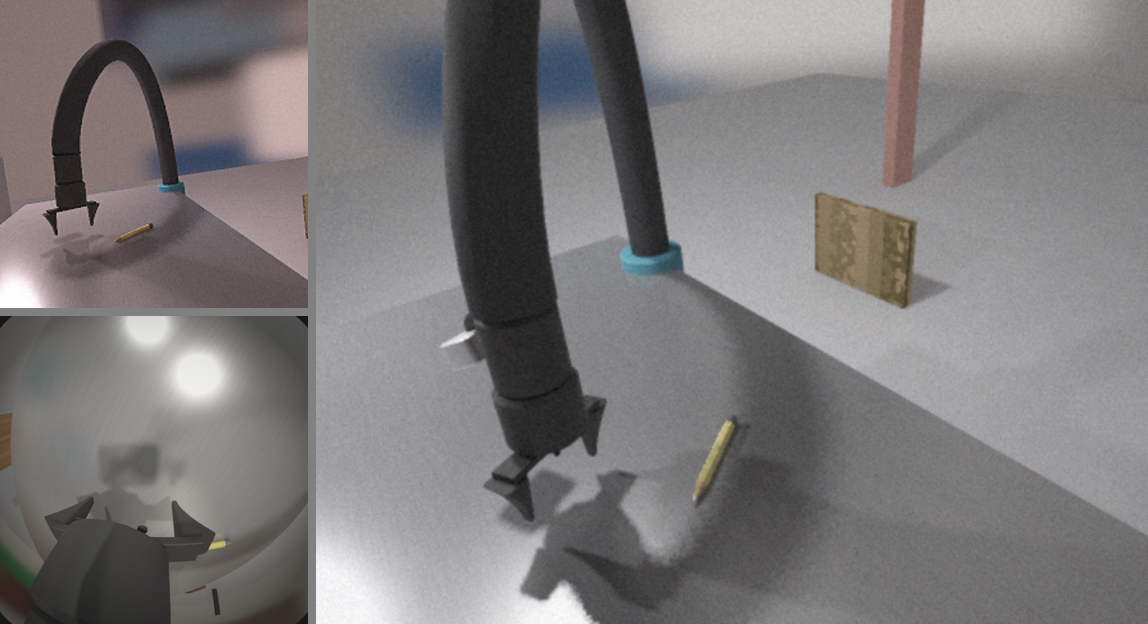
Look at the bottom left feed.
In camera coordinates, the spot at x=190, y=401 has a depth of 93 mm.
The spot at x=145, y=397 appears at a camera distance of 94 mm.
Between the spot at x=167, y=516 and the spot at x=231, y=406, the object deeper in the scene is the spot at x=167, y=516.
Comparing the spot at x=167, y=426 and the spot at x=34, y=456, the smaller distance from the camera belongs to the spot at x=167, y=426.
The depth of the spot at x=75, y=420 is 105 mm.
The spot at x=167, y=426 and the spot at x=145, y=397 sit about 30 mm from each other.
